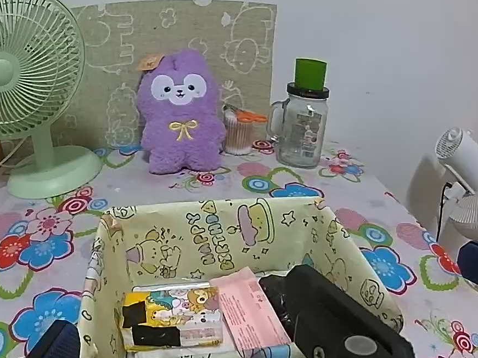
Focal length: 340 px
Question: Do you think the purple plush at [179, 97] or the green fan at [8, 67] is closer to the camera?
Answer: green fan

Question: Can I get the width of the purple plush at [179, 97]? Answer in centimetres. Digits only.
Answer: 12.2

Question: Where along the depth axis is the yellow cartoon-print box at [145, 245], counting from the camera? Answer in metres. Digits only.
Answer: 0.292

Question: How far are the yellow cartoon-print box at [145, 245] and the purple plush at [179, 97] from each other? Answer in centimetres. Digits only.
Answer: 31.5

